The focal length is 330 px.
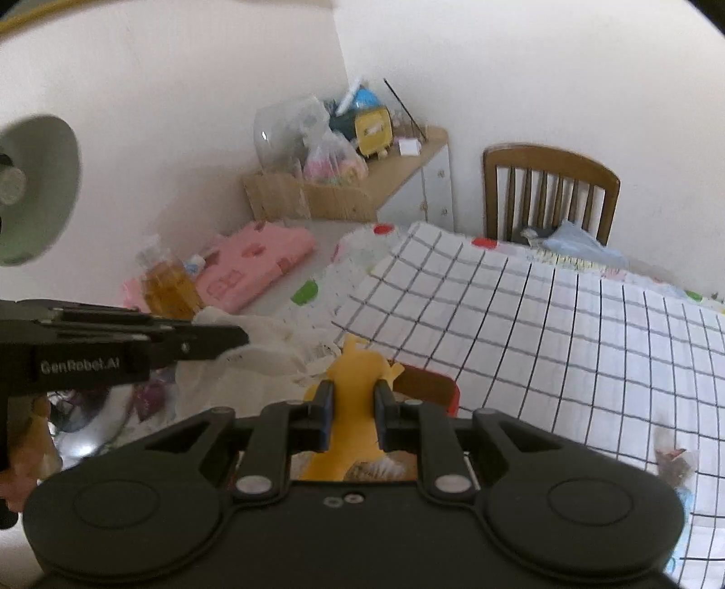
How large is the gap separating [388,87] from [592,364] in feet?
3.260

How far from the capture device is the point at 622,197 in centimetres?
80.5

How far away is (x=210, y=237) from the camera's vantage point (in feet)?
2.387

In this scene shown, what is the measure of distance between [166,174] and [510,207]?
1.013m

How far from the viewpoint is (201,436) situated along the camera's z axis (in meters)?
0.072

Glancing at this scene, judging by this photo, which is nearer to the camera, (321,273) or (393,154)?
(321,273)

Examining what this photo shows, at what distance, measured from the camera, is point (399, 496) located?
5.5 centimetres

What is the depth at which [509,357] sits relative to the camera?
345 mm

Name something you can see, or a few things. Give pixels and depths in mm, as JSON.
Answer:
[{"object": "white cloth", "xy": [254, 363], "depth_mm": 195}, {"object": "yellow plush toy", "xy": [356, 363], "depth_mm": 147}]

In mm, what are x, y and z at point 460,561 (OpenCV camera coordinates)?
(16, 37, 38)

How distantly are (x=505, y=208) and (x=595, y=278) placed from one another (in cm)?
71.2

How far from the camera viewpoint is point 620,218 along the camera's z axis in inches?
33.44

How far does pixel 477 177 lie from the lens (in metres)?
1.058

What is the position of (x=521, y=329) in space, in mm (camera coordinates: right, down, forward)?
(200, 24, 370)

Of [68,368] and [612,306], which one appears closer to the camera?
[68,368]

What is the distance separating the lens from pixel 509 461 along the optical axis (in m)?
0.061

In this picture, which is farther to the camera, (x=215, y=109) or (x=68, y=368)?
(x=215, y=109)

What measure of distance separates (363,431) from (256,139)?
713 mm
